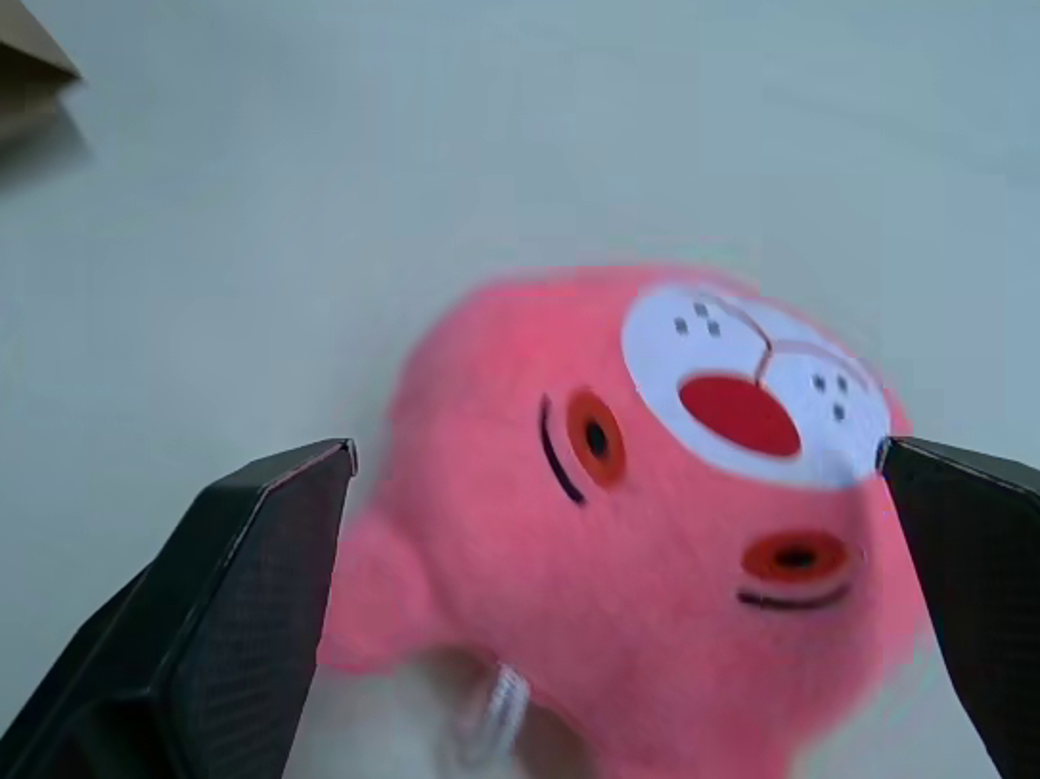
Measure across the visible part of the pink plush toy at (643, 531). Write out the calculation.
Physical size ≈ 7.8 cm
Edge pixels: (539, 700), (782, 306)
Size in pixels = √((782 - 539)² + (700 - 306)²) = 463 px
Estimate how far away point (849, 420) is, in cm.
11.9
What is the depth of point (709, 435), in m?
0.12
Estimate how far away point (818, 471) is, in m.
0.12
